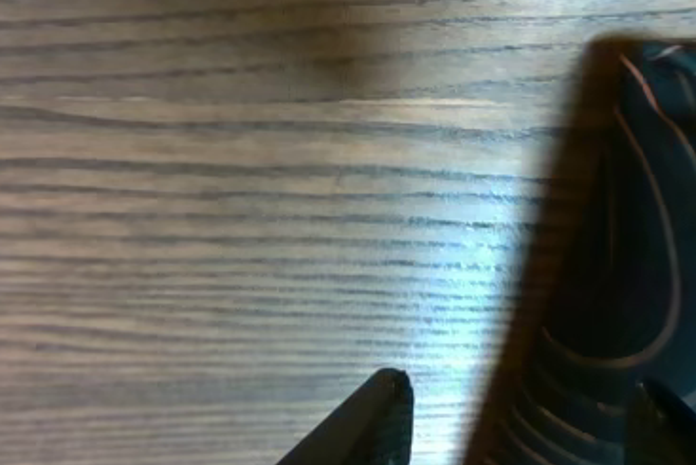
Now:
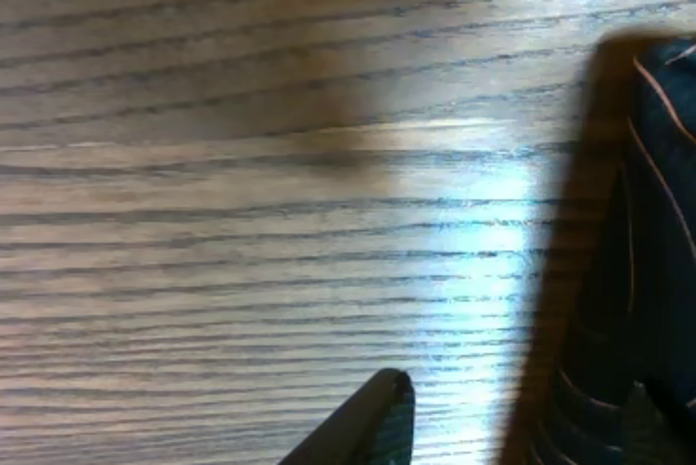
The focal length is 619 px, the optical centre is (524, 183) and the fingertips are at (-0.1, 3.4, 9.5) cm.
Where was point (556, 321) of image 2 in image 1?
[538, 292]
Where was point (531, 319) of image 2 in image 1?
[515, 289]
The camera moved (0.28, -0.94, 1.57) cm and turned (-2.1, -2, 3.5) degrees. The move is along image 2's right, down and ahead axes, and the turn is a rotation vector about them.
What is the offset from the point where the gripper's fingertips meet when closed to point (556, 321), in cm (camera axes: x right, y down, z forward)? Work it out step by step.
Same point in image 1: (538, 292)
Lens distortion: small
Corrected for the turn = (538, 292) rotated by (2.1, 2, -3.5) degrees = (565, 267)
Shift in y = 267 - 321 = -54 px
Pixels from centre = 267 - 183 = 84 px
Depth = (focal length * move down - pixels from centre * move ahead) / shift = (619 * (-0.94) - 84 * 1.57) / (-54) = (-581.86 - 131.88) / (-54) = -713.74 / (-54) = 13.2 cm
Right of the camera = (x - centre x) * depth / focal length = (556 - 524) * 13.2 / 619 = 0.7 cm
Down from the camera = (y - centre y) * depth / focal length = (321 - 183) * 13.2 / 619 = 2.9 cm
From the fingertips = (right, down, depth) - fingertips = (0.7, 2.9, 13.2) - (-0.1, 3.4, 9.5) = (0.8, -0.5, 3.7) cm
Between the fingers? no
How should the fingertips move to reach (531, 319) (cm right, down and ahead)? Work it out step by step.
Same point in image 1: (515, 289)
Lens distortion: small
Corrected for the turn = (515, 289) rotated by (2.1, 2, -3.5) degrees = (542, 266)
Shift in y = 266 - 319 = -53 px
Pixels from centre = 266 - 183 = 83 px
Depth = (focal length * move down - pixels from centre * move ahead) / shift = (619 * (-0.94) - 83 * 1.57) / (-53) = (-581.86 - 130.31) / (-53) = -712.17 / (-53) = 13.4 cm
Right of the camera = (x - centre x) * depth / focal length = (531 - 524) * 13.4 / 619 = 0.2 cm
Down from the camera = (y - centre y) * depth / focal length = (319 - 183) * 13.4 / 619 = 2.9 cm
From the fingertips = (right, down, depth) - fingertips = (0.2, 2.9, 13.4) - (-0.1, 3.4, 9.5) = (0.3, -0.5, 3.9) cm
Between the fingers? no
